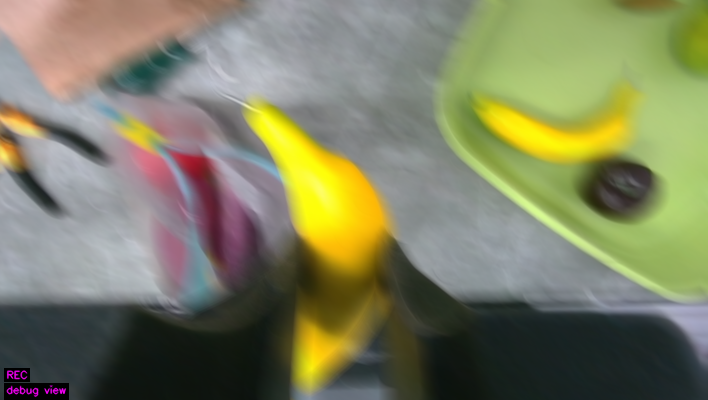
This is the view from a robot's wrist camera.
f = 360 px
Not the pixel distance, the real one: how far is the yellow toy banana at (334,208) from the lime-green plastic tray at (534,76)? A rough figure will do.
33 centimeters.
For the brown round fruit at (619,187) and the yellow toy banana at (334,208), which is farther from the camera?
The brown round fruit.
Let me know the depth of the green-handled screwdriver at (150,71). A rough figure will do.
34 centimeters.
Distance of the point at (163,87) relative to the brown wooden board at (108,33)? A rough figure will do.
6 centimeters.
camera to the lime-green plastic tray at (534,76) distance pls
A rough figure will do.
36 centimeters.
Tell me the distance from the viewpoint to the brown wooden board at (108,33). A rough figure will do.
34 centimeters.
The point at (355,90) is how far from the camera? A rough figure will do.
37 centimeters.
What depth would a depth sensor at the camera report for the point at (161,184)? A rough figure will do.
33 centimeters.
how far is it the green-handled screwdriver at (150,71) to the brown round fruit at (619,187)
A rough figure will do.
46 centimeters.
